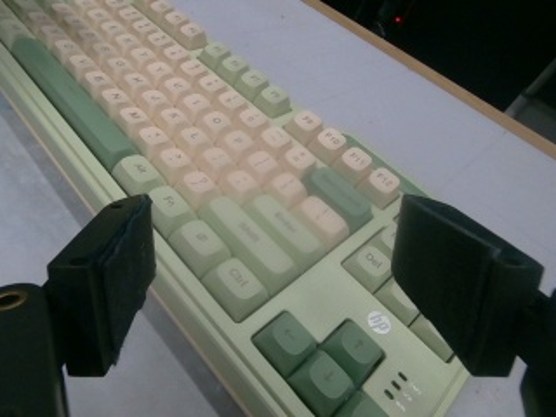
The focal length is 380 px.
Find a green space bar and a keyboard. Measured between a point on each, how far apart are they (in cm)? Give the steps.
Green space bar: at (110, 145), depth ≈ 18.2 cm
Keyboard: at (158, 119), depth ≈ 20.6 cm
Offset in the image plane ≈ 2.6 cm
Depth offset = 20.6 - 18.2 = 2.4 cm
Distance = √(offset in the image plane² + depth offset²) = √(2.6² + 2.4²) = 3.5 cm
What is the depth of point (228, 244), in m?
0.164
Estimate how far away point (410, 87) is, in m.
0.390
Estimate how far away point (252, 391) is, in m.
0.133
